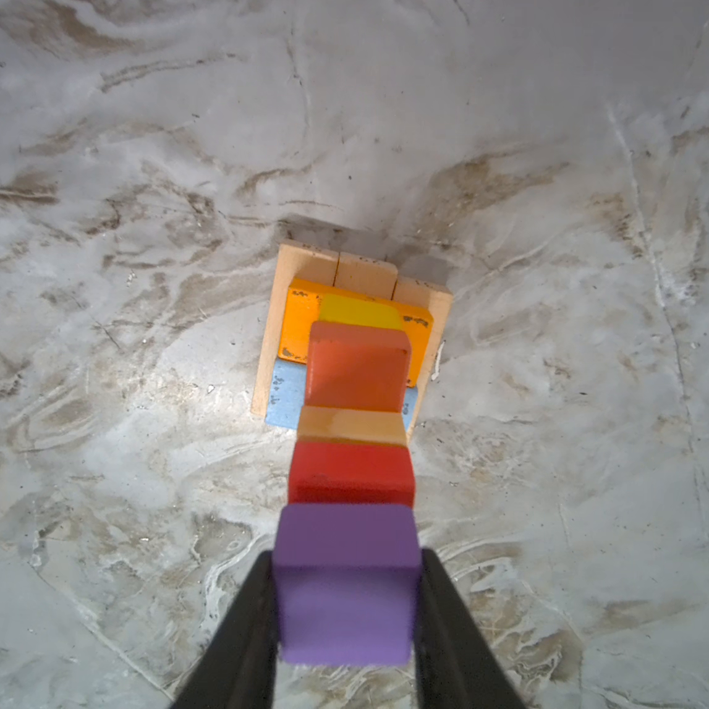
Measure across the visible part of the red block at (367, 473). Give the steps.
Physical size ≈ 3.0 cm
Edge pixels: (289, 472), (413, 475)
Size in pixels = sqrt((413 - 289)^2 + (475 - 472)^2) = 124 px
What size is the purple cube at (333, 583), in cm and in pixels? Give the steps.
Physical size ≈ 2.8 cm
Edge pixels: (275, 583), (417, 585)
Size in pixels = sqrt((417 - 275)^2 + (585 - 583)^2) = 142 px
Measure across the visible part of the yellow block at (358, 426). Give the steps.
Physical size ≈ 2.9 cm
Edge pixels: (298, 422), (404, 429)
Size in pixels = sqrt((404 - 298)^2 + (429 - 422)^2) = 106 px
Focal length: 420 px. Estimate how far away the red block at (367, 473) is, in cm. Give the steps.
Depth = focal length * physical size / size in pixels = 420 * 3.0 / 124 = 10.2 cm
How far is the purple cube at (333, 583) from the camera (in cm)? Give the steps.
Depth = focal length * physical size / size in pixels = 420 * 2.8 / 142 = 8.3 cm
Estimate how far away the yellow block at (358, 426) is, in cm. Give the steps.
Depth = focal length * physical size / size in pixels = 420 * 2.9 / 106 = 11.5 cm
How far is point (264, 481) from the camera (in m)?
0.221
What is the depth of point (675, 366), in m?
0.199
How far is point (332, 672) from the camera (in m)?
0.270
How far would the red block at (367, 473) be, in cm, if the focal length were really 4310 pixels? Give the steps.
Depth = focal length * physical size / size in pixels = 4310 * 3.0 / 124 = 104.3 cm
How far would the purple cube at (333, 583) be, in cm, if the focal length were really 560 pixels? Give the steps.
Depth = focal length * physical size / size in pixels = 560 * 2.8 / 142 = 11.0 cm
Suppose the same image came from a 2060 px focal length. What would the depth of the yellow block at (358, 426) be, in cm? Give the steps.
Depth = focal length * physical size / size in pixels = 2060 * 2.9 / 106 = 56.4 cm
